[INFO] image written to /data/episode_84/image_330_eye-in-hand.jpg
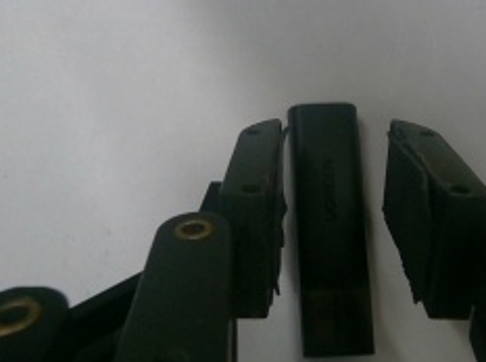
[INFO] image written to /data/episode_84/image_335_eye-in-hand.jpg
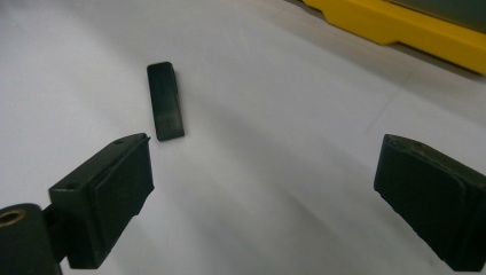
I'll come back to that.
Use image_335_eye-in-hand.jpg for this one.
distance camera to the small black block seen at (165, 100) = 15.6 centimetres
